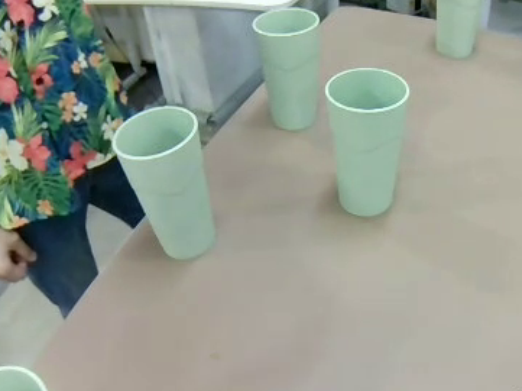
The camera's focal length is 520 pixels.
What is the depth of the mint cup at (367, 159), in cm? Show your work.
Actual size ≈ 17.4 cm
Edge pixels: (367, 68), (367, 216)
Size in the image = 216 - 68 = 148 px
Depth = focal length * actual size / size in the image = 520 * 17.4 / 148 = 61.1 cm
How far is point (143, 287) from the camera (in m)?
0.571
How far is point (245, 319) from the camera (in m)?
0.542
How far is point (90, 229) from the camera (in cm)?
188.3
